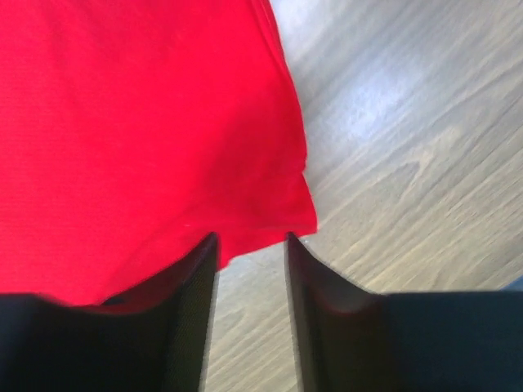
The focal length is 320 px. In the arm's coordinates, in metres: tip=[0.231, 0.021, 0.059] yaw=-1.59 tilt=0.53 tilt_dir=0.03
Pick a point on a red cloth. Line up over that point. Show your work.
Red cloth: pixel (151, 131)
Going straight down, the gripper lands at: (255, 203)
Offset right in the image ≈ -0.057 m
Offset up in the image ≈ 0.044 m
Image right, in the arm's axes = (cos(yaw), sin(yaw)) = (cos(-1.59), sin(-1.59)) = (-0.019, -1.000)
Image up, in the arm's axes = (-sin(yaw), cos(yaw)) = (1.000, -0.019)
Move = offset right × image right + offset up × image up = -0.057 × (-0.019, -1.000) + 0.044 × (1.000, -0.019) = (0.045, 0.056) m
Goal = tip + move = (0.231, 0.021) + (0.045, 0.056) = (0.276, 0.077) m
Length of the move = √(0.045² + 0.056²) = 0.072 m
Lined up before the move (within 0.02 m)? 0.072 ≥ 0.02, so no
